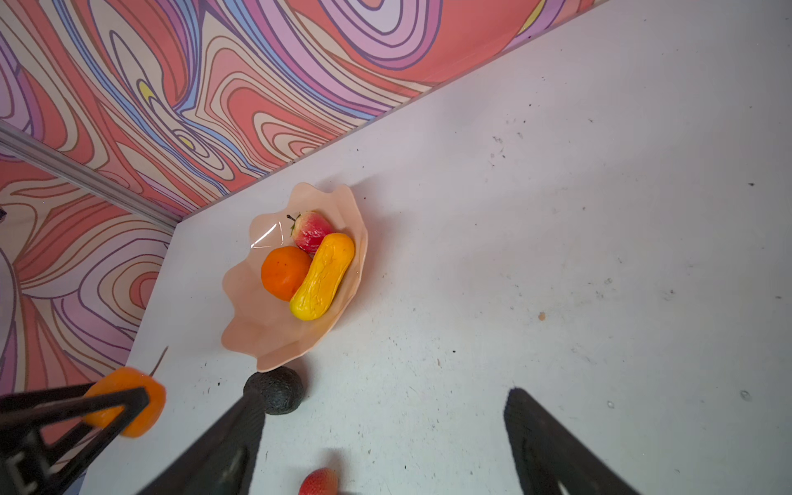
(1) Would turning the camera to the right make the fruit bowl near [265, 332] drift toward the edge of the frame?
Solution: Yes.
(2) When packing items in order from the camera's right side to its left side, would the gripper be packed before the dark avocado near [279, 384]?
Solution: Yes.
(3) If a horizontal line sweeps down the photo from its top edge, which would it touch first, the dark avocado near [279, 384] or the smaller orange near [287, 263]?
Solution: The smaller orange.
